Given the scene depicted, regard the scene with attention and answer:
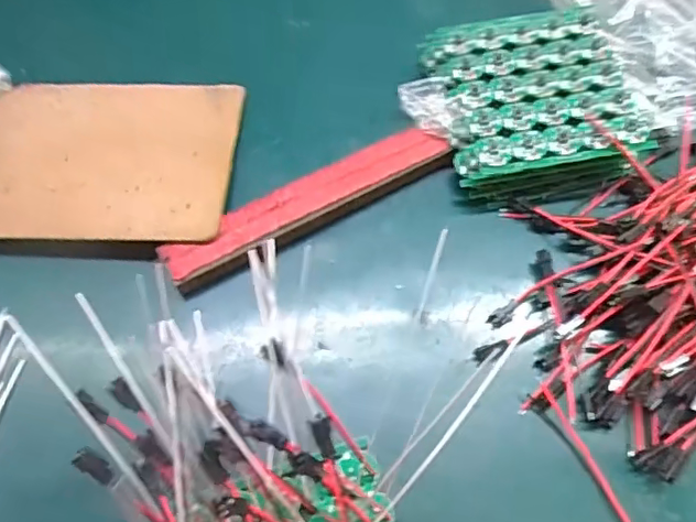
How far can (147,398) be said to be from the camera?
266mm

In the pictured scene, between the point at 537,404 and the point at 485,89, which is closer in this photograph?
the point at 537,404

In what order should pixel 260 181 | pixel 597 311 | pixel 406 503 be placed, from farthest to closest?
pixel 260 181, pixel 597 311, pixel 406 503

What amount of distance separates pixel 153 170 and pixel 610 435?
317mm

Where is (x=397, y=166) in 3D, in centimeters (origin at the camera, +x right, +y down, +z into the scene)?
(3.2, -6.1, 40.2)

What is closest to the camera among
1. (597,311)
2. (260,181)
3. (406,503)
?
(406,503)

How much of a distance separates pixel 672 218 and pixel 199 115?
30.6 cm

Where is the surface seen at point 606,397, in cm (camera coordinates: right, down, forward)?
(14.3, 7.5, 34.2)

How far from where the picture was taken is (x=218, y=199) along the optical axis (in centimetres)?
38.5

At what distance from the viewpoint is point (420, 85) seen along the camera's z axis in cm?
41.8

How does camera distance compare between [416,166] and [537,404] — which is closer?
[537,404]

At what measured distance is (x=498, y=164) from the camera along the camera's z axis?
37.8 centimetres

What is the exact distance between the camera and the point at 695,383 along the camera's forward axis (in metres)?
0.34

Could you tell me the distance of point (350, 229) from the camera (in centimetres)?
40.0

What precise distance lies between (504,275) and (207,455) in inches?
8.39

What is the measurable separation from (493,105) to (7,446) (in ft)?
1.15

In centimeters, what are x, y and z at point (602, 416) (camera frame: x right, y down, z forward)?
(13.8, 8.5, 33.7)

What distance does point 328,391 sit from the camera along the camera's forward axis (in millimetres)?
350

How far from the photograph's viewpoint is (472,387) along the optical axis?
35.1 cm

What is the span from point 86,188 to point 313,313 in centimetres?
16.2

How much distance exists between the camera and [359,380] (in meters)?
0.35

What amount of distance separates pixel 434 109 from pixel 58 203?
243 millimetres
